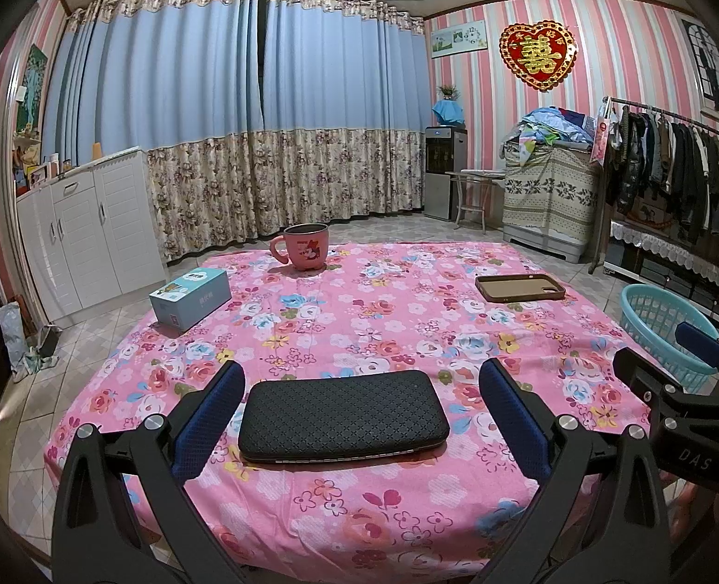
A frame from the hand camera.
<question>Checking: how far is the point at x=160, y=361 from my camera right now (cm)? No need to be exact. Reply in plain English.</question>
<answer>In camera coordinates, the point at x=160, y=361 has a depth of 27 centimetres.</answer>
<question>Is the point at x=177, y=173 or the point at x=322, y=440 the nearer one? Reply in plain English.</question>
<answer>Comparing the point at x=177, y=173 and the point at x=322, y=440, the smaller distance from the camera belongs to the point at x=322, y=440.</answer>
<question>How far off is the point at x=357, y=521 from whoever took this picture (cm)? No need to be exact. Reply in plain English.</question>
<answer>Measured from the camera, the point at x=357, y=521 is 13 centimetres away.</answer>
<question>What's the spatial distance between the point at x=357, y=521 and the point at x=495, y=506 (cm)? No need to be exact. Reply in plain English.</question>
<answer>Between the point at x=357, y=521 and the point at x=495, y=506, the distance is 9 centimetres.</answer>
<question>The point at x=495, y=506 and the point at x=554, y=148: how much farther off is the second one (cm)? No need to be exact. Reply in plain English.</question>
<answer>The point at x=554, y=148 is farther from the camera than the point at x=495, y=506 by 142 centimetres.</answer>
